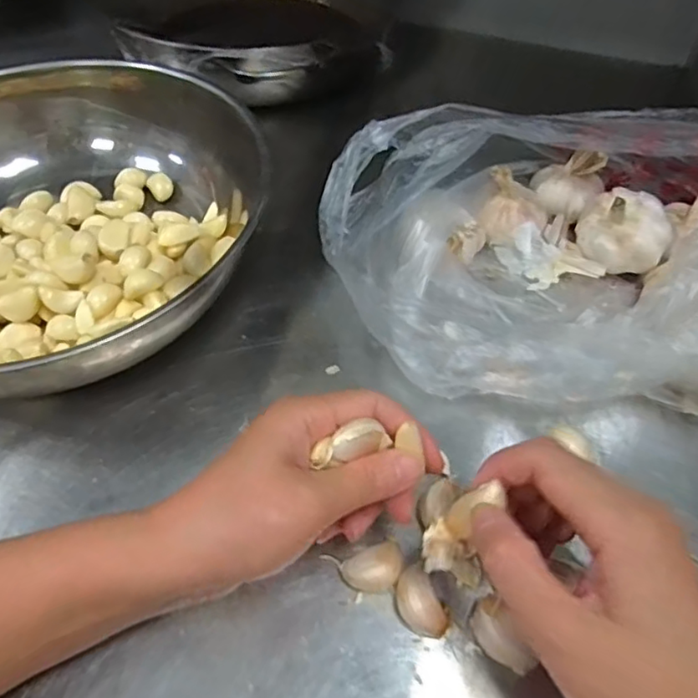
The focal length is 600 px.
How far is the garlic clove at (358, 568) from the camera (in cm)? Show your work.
Edge pixels: (323, 558), (395, 542)
True size ≈ 3.8 cm
Size in the image = √((395 - 323)² + (558 - 542)²) = 74 px
Depth = focal length × true size / size in the image = 600 × 3.8 / 74 = 30.8 cm
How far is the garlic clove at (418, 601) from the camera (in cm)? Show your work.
Edge pixels: (405, 567), (439, 638)
True size ≈ 3.9 cm
Size in the image = √((439 - 405)² + (638 - 567)²) = 79 px
Depth = focal length × true size / size in the image = 600 × 3.9 / 79 = 29.6 cm
